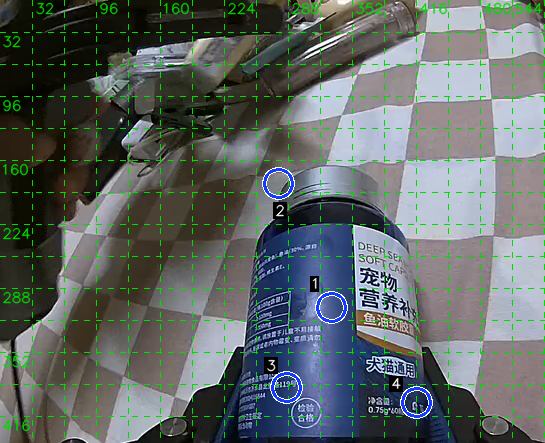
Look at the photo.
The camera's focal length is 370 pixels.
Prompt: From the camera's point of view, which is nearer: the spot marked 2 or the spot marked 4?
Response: The spot marked 4.

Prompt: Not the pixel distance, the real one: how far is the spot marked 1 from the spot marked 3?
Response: About 0.022 m.

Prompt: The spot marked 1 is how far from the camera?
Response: About 0.085 m.

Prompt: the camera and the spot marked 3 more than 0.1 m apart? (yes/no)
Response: No.

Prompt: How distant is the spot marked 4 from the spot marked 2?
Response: About 0.123 m.

